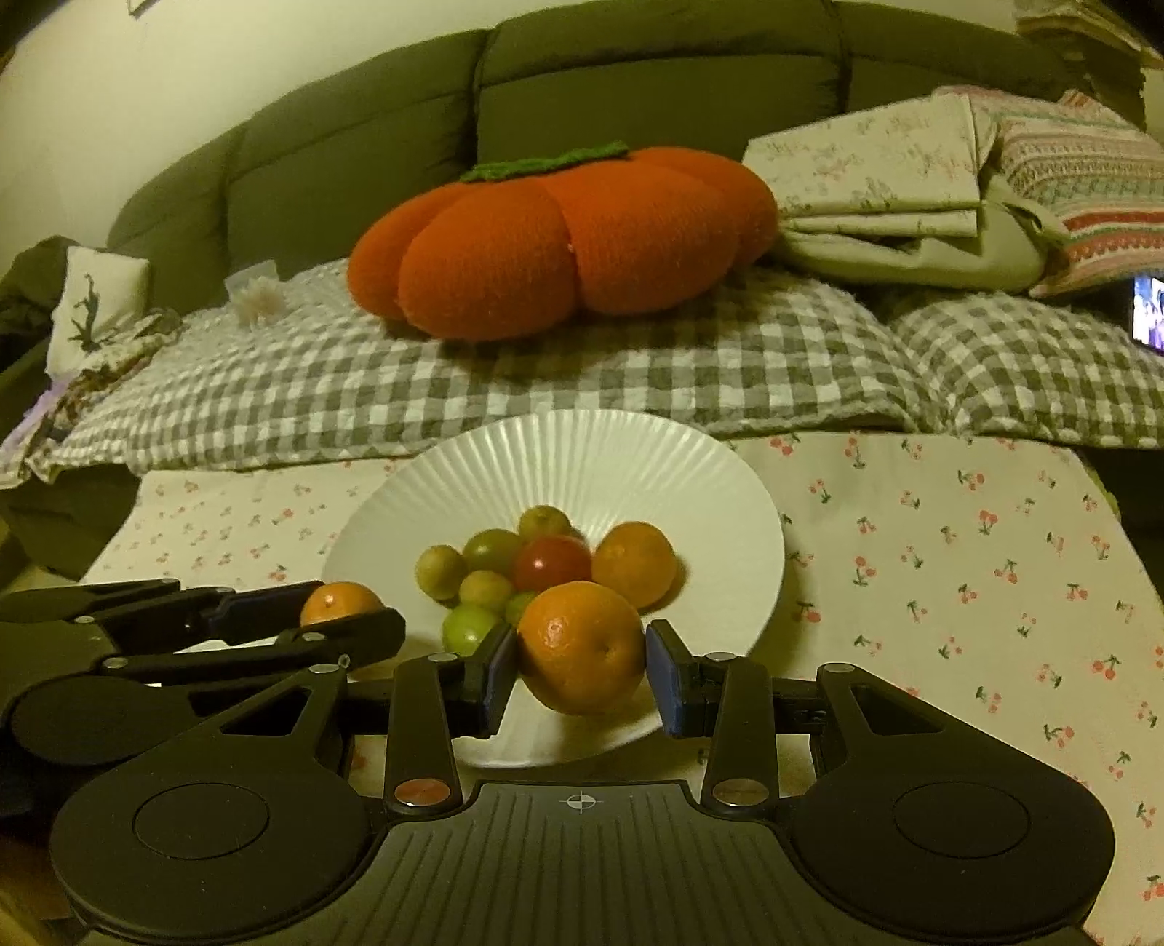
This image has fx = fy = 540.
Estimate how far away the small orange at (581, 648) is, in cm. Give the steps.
Physical size ≈ 3.5 cm
Endpoints: (576, 581), (587, 715)
Size in the image = √((587 - 576)² + (715 - 581)²) = 134 px
Depth = focal length · physical size / size in the image = 540 · 3.5 / 134 = 14.1 cm
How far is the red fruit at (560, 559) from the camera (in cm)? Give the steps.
Physical size ≈ 3.5 cm
Endpoints: (513, 570), (589, 553)
Size in the image = √((589 - 513)² + (570 - 553)²) = 78 px
Depth = focal length · physical size / size in the image = 540 · 3.5 / 78 = 24.2 cm
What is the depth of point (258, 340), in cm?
48.6
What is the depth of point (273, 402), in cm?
40.1
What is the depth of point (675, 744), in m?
0.192
